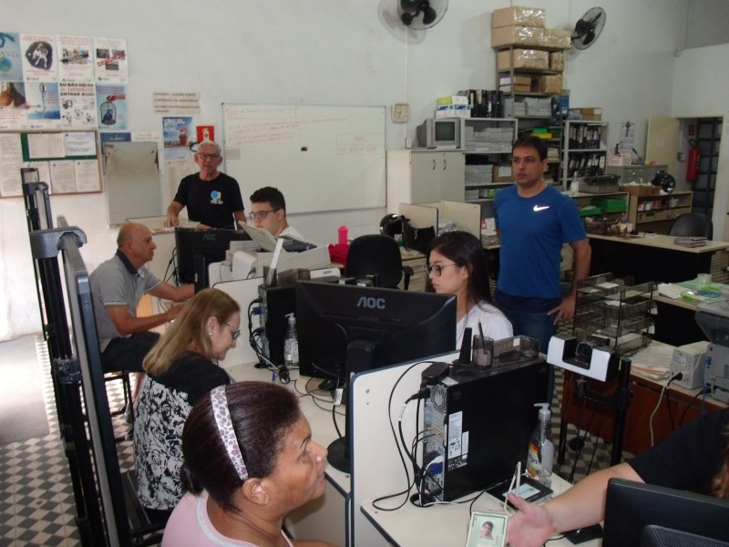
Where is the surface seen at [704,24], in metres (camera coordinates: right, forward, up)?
(5.29, 9.12, 3.87)

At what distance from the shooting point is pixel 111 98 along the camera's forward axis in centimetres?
510

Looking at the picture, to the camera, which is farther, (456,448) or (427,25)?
(427,25)

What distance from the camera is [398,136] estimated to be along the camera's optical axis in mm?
6695

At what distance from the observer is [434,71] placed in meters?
6.80

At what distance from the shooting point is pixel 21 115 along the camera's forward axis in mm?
4801

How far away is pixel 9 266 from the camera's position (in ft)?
16.4

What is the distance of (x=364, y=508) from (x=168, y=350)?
822 millimetres

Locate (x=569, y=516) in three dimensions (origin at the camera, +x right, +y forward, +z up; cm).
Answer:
(50, 144, -60)

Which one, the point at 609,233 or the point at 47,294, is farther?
the point at 609,233

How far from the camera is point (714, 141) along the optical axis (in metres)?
9.12

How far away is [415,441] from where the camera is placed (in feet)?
5.34

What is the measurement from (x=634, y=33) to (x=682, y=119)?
164cm

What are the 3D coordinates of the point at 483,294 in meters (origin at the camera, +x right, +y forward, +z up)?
(0.47, 2.30, -0.08)

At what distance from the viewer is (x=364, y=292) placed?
6.20 feet

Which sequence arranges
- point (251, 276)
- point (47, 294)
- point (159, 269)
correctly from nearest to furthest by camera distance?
point (47, 294)
point (251, 276)
point (159, 269)

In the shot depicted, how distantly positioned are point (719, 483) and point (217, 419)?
96 centimetres

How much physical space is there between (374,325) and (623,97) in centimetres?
819

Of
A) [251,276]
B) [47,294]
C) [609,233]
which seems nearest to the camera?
[47,294]

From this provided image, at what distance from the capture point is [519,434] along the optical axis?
5.53 ft

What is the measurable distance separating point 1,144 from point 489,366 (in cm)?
471

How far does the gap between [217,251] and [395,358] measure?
70.1 inches

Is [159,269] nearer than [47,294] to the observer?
No
